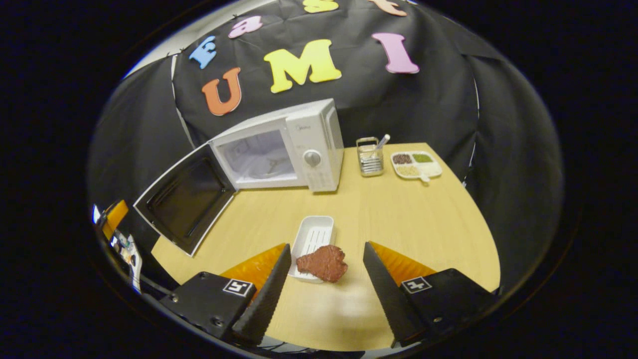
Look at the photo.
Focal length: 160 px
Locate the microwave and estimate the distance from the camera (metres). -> (289,147), 0.41 m
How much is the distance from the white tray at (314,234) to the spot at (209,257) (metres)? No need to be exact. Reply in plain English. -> I get 0.34 m.
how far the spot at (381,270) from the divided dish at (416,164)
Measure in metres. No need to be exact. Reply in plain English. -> It comes to 0.48 m.
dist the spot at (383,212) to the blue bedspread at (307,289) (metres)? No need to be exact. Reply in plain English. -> I can't spot any blue bedspread.
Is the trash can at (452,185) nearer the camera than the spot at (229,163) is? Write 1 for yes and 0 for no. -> I can't spot any trash can.
